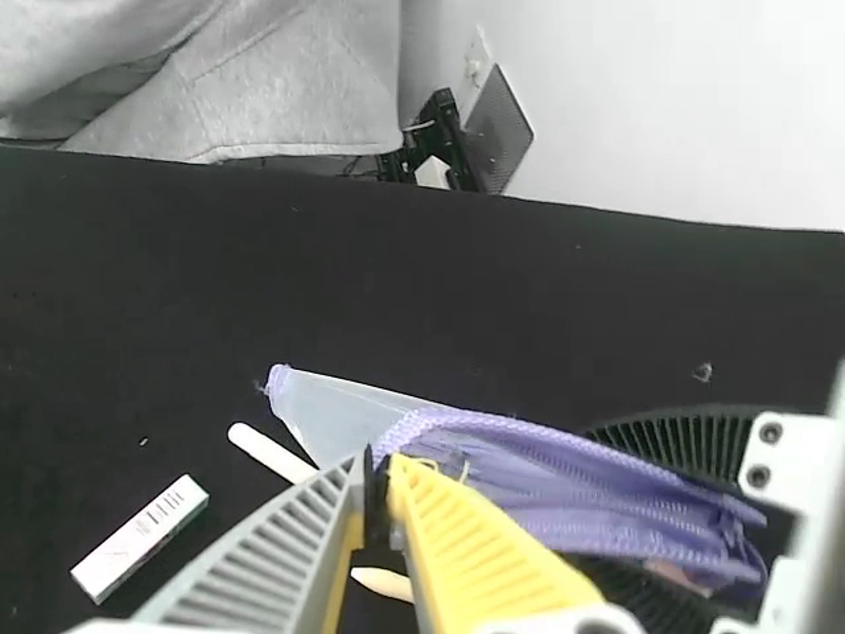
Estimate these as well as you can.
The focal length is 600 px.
How wide is the white block, for grasping purposes?
About 1.9 cm.
How far into the scene is the white block, counting from the camera?
About 26.7 cm.
